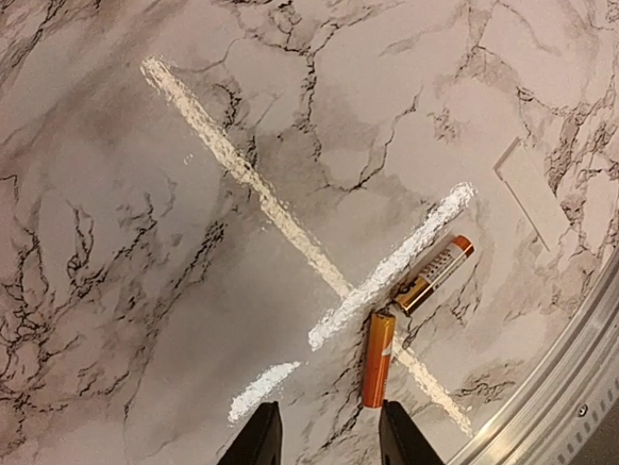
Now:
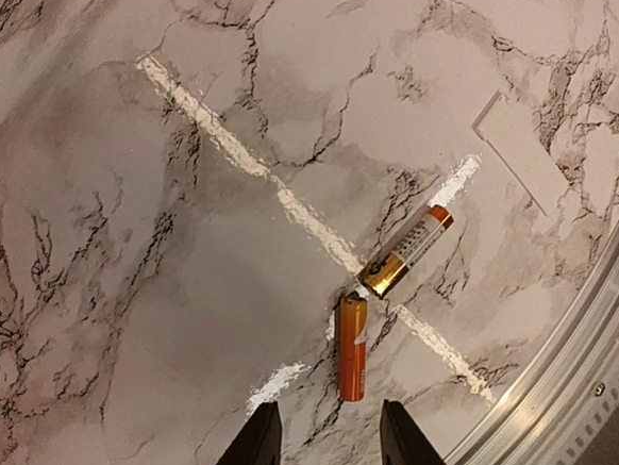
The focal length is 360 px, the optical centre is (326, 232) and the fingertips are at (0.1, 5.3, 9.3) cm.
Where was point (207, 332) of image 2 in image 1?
[246, 338]
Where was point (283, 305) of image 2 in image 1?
[319, 317]
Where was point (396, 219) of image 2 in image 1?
[425, 246]
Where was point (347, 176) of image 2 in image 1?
[386, 203]
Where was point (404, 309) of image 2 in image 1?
[424, 326]
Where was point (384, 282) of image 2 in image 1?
[412, 301]
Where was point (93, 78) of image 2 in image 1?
[152, 80]
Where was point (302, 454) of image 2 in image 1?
[318, 457]
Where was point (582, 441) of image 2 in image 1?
[563, 458]
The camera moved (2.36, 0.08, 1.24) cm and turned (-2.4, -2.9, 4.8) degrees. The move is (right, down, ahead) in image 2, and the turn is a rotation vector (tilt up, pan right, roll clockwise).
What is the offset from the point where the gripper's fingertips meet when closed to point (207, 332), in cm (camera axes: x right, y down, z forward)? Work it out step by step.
Same point in image 1: (246, 338)
Lens distortion: small
Corrected for the turn = (246, 338) rotated by (2.4, 2.9, -4.8) degrees = (274, 326)
Disparity in x = 274 - 207 = 67 px
Pixels from centre = 274 - 326 = -52 px
Depth = (focal length · move right - pixels from centre · move ahead) / disparity = (360 · 2.36 - (-52) · 1.24) / 67 = (849.6 - (-64.48)) / 67 = 914.08 / 67 = 13.6 cm
Right of the camera ≈ -4.8 cm
Down from the camera ≈ 4.0 cm
Offset = (right, down, depth) - fingertips = (-4.8, 4.0, 13.6) - (0.1, 5.3, 9.3) = (-4.9, -1.3, 4.3) cm
Between the fingers? no
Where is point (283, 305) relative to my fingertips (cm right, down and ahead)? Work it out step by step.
Same point in image 1: (319, 317)
Lens distortion: small
Corrected for the turn = (319, 317) rotated by (2.4, 2.9, -4.8) degrees = (344, 301)
Disparity in x = 344 - 283 = 61 px
Pixels from centre = 344 - 326 = 18 px
Depth = (focal length · move right - pixels from centre · move ahead) / disparity = (360 · 2.36 - 18 · 1.24) / 61 = (849.6 - 22.32) / 61 = 827.28 / 61 = 13.6 cm
Right of the camera = (x - centre x) · depth / focal length = (283 - 326) · 13.6 / 360 = -1.6 cm
Down from the camera = (y - centre y) · depth / focal length = (305 - 232) · 13.6 / 360 = 2.8 cm
Offset = (right, down, depth) - fingertips = (-1.6, 2.8, 13.6) - (0.1, 5.3, 9.3) = (-1.7, -2.5, 4.3) cm
Between the fingers? no
